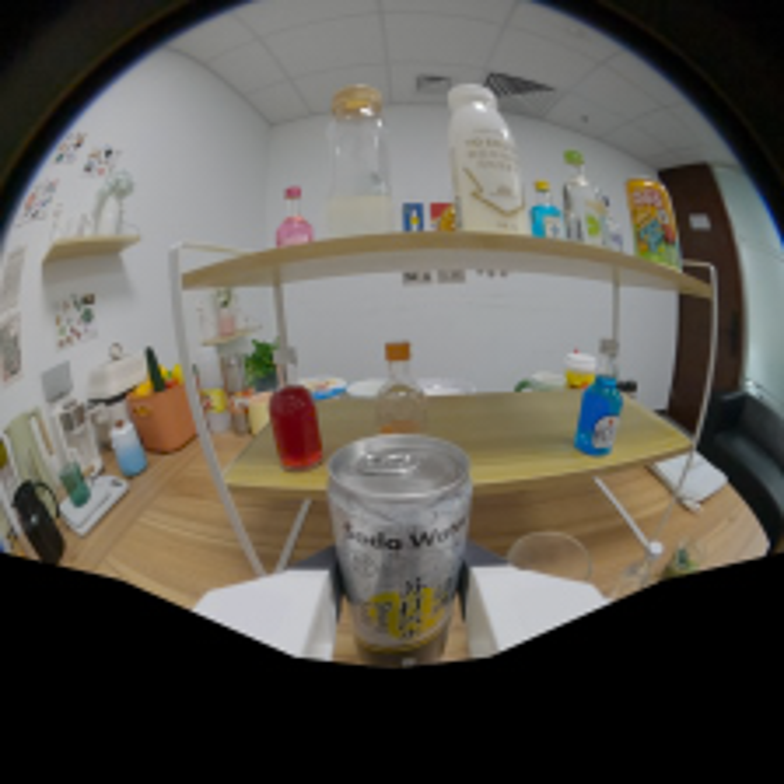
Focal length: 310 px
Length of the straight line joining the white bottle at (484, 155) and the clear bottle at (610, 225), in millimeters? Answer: about 212 millimeters
